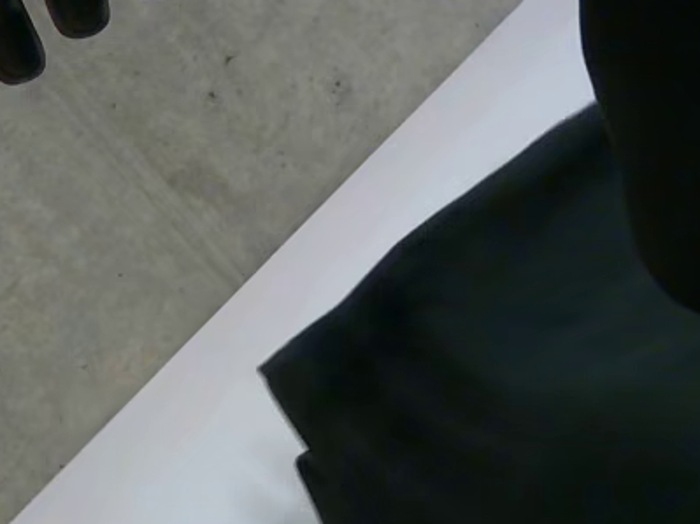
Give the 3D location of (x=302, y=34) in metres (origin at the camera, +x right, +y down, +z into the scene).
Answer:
(-0.048, -0.230, 0.684)

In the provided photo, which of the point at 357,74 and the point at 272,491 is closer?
the point at 272,491

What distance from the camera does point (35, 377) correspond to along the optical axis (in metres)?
0.571

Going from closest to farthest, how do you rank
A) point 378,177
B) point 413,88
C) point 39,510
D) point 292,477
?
point 292,477 → point 39,510 → point 378,177 → point 413,88

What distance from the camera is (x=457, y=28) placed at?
773mm

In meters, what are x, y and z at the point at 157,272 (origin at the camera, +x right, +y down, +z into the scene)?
(-0.177, 0.010, 0.619)

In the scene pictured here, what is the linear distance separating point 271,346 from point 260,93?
29.3 centimetres

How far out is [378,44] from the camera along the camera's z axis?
28.57 inches

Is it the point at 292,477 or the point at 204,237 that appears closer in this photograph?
the point at 292,477

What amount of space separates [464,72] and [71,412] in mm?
515

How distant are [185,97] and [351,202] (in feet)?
0.605

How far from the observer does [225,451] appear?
39.3 cm

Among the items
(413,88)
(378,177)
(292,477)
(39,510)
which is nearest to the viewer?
(292,477)

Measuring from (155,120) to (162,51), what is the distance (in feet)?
0.211

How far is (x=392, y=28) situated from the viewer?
73.3cm

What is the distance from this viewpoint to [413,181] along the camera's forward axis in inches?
21.83

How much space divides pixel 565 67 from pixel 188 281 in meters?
0.368

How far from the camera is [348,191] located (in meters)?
0.667

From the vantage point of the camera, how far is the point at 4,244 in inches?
21.91

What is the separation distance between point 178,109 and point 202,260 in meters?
0.143

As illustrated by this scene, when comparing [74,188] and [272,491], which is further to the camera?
[74,188]

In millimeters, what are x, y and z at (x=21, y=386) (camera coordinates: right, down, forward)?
(-279, 106, 566)

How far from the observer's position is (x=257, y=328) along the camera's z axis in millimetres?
525
